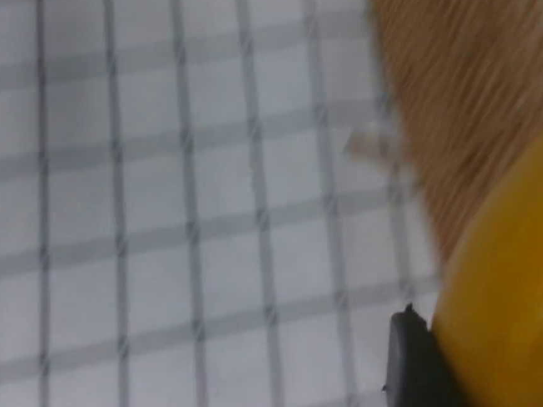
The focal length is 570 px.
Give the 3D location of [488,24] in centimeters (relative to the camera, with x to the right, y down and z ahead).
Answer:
(9.0, -7.5, 23.8)

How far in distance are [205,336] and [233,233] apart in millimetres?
60

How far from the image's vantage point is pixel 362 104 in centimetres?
35.6

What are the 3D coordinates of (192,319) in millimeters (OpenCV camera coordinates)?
(-44, 65, 315)

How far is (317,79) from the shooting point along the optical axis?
0.357 metres

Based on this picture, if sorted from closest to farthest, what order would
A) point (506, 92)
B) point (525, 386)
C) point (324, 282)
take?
point (525, 386) → point (506, 92) → point (324, 282)

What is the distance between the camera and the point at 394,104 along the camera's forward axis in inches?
13.41

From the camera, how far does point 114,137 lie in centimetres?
33.9

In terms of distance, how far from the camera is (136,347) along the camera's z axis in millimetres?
307

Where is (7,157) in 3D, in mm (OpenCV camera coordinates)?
(-152, -26, 331)

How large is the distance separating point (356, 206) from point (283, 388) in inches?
4.45

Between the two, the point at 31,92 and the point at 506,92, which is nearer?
the point at 506,92

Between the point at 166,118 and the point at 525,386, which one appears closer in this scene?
the point at 525,386

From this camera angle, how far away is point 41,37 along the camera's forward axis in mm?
352

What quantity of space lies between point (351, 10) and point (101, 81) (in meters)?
0.163

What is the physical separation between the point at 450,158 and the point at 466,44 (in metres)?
0.056

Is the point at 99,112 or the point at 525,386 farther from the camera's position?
the point at 99,112

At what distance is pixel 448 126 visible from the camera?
281 millimetres

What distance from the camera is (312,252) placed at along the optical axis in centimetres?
33.1

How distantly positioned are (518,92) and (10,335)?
0.274 metres

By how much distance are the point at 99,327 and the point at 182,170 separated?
0.100 metres

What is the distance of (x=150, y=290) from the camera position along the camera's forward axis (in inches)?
12.47

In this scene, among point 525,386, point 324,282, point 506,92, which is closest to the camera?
point 525,386
